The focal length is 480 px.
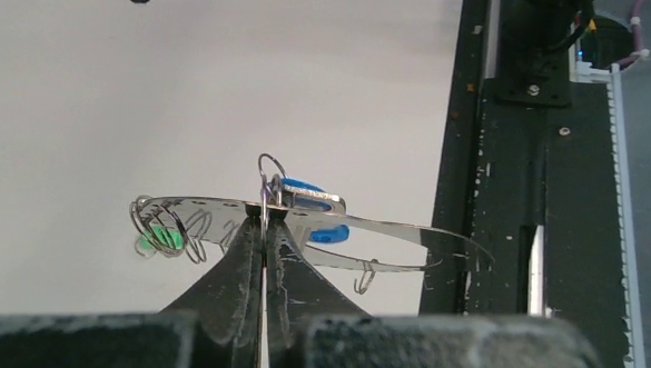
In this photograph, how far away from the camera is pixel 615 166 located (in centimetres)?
47.2

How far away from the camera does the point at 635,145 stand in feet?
1.59

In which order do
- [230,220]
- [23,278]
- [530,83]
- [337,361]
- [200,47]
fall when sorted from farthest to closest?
[200,47], [530,83], [23,278], [230,220], [337,361]

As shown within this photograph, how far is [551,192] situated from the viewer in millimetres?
463

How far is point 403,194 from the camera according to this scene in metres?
0.48

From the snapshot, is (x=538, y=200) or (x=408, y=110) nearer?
(x=538, y=200)

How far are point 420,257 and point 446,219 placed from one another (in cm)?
4.6

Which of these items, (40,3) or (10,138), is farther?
(40,3)

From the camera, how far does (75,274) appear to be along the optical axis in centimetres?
45.0

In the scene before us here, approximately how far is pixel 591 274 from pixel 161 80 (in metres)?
0.49

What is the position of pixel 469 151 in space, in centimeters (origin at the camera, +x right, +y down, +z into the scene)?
(14.4, -3.3, 50.4)

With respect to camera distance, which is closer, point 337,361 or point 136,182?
point 337,361

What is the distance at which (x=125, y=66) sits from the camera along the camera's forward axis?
592 mm

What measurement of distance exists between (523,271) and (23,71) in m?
0.64

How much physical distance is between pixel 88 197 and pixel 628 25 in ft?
2.05

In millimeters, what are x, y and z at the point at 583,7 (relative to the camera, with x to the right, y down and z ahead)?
(239, -166, 469)

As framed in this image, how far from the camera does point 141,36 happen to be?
24.38 inches

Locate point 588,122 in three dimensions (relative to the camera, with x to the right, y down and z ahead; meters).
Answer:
(0.256, -0.061, 0.498)

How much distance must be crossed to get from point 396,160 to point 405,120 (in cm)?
5.1

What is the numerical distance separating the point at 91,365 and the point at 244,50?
1.948 feet

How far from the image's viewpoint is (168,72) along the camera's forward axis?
0.58 m

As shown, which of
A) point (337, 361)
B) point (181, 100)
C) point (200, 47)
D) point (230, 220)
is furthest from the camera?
point (200, 47)

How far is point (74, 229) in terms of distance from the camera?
0.47m
